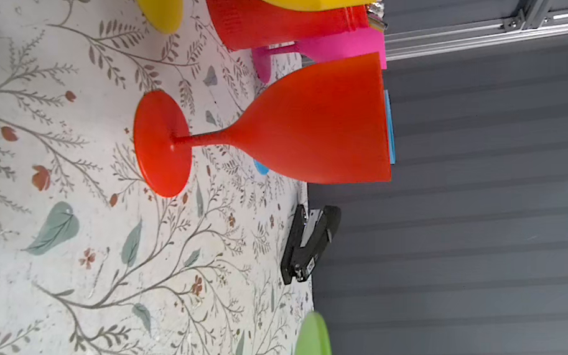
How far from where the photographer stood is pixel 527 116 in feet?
2.462

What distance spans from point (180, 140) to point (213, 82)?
0.118 meters

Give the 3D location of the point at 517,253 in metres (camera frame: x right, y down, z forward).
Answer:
(0.425, 0.130, 0.716)

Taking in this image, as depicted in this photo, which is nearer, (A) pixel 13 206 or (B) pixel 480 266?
(A) pixel 13 206

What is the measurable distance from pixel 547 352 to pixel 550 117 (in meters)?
0.396

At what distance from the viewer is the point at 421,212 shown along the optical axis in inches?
30.70

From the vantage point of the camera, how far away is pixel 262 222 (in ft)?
1.713

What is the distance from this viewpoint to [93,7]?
0.266 m

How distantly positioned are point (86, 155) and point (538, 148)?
0.764 m

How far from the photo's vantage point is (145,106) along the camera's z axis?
0.306 metres

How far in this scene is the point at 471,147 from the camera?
0.773 meters

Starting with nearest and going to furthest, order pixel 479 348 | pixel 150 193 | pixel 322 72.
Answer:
pixel 322 72, pixel 150 193, pixel 479 348

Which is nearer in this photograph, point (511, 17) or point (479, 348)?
point (479, 348)

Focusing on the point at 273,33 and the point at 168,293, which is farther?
the point at 273,33

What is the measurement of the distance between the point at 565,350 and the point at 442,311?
0.209 meters

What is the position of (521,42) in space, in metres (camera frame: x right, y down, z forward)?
(0.475, -0.251, 0.778)

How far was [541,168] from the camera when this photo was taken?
0.727 m

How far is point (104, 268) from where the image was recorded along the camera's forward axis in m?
0.256

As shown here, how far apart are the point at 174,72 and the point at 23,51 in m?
0.142

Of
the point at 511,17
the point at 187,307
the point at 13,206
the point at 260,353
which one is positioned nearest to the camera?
the point at 13,206

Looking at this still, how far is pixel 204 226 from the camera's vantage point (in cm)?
38.0

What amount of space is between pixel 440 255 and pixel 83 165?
664 millimetres

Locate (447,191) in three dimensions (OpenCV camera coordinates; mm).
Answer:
(317, 25, 772)
